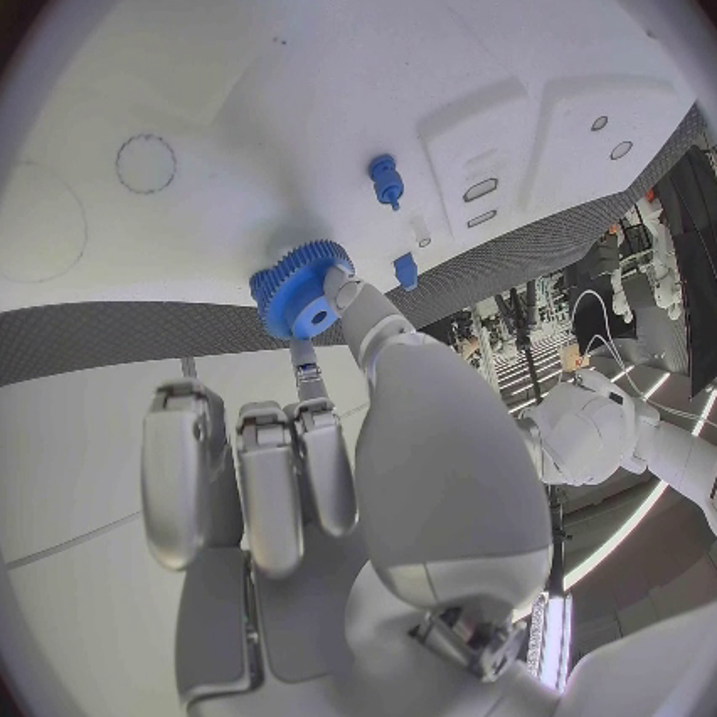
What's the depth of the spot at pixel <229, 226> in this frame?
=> Its depth is about 10.5 centimetres.
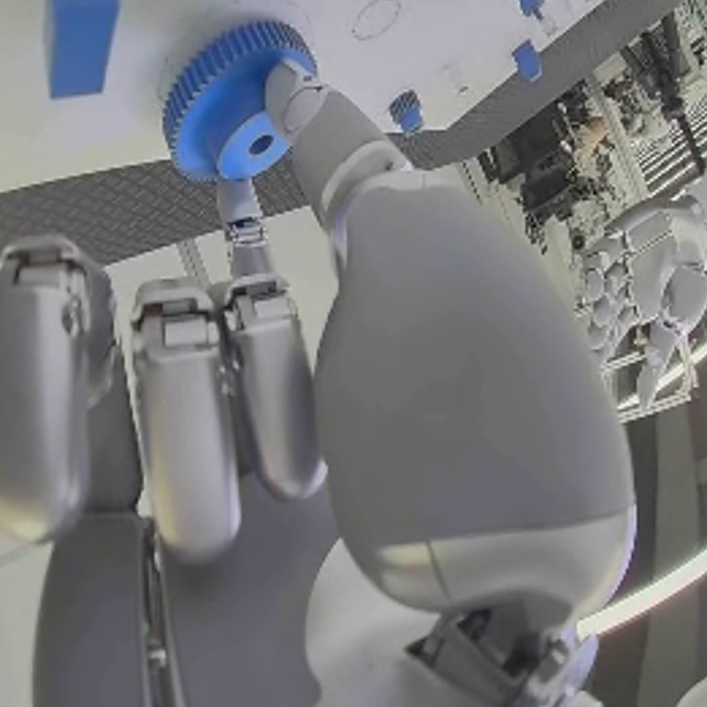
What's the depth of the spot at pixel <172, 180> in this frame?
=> Its depth is about 18.6 centimetres.
